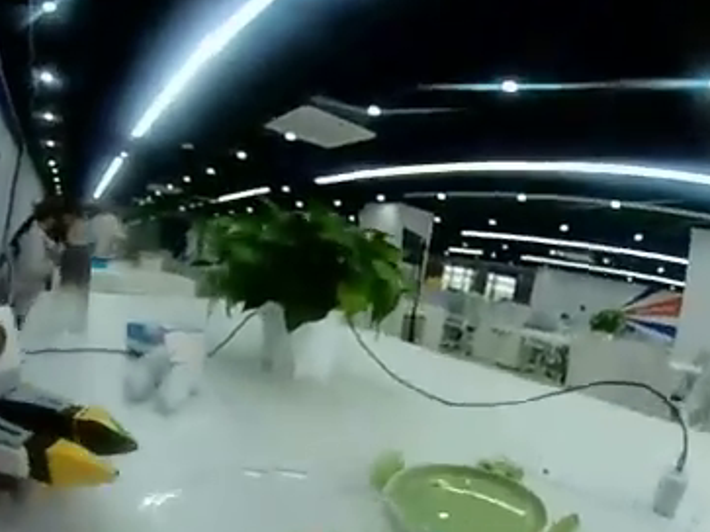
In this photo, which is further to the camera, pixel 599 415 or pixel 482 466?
pixel 599 415

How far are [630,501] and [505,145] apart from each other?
4.280m

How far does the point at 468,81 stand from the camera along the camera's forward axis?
3.282 metres

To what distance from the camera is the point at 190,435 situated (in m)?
0.411

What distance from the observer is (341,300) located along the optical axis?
637 millimetres

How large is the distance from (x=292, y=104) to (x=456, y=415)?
4162 millimetres

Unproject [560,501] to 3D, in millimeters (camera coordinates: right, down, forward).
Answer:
(212, 242, 341)

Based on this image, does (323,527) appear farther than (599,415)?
No

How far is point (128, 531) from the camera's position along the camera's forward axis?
22.2 cm

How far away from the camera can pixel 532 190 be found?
4.611m

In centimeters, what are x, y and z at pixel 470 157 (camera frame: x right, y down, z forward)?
(120.9, -122.7, 432.3)

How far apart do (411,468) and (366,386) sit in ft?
1.195

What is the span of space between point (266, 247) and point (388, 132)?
4.118 metres

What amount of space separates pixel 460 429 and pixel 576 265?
4646 millimetres

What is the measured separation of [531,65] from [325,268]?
9.941ft

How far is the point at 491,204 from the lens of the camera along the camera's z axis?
4986mm

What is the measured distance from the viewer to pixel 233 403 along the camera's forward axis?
1.762 ft

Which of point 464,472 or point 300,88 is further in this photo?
point 300,88

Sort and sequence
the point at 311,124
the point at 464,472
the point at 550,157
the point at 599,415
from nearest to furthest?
the point at 464,472
the point at 599,415
the point at 550,157
the point at 311,124

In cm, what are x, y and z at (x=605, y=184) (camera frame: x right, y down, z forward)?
(284.9, -109.5, 418.0)

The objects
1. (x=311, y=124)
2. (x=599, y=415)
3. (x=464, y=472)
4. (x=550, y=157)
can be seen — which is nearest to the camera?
(x=464, y=472)

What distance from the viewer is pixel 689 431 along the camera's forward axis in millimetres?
645

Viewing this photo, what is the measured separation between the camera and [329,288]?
0.674 metres
